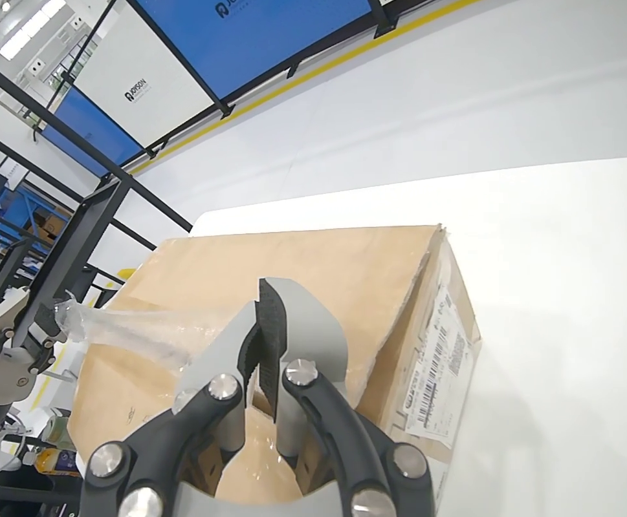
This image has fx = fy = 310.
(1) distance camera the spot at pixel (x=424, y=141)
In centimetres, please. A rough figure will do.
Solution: 133 centimetres.
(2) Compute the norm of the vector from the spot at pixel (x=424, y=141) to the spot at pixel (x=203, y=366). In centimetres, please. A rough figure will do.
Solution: 141 centimetres.
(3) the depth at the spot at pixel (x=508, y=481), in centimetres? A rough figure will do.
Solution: 22 centimetres.
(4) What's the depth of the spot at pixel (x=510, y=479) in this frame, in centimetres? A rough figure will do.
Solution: 22 centimetres.
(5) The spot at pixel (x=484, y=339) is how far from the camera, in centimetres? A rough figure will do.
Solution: 28 centimetres.
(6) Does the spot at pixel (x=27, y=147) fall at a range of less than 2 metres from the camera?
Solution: No.
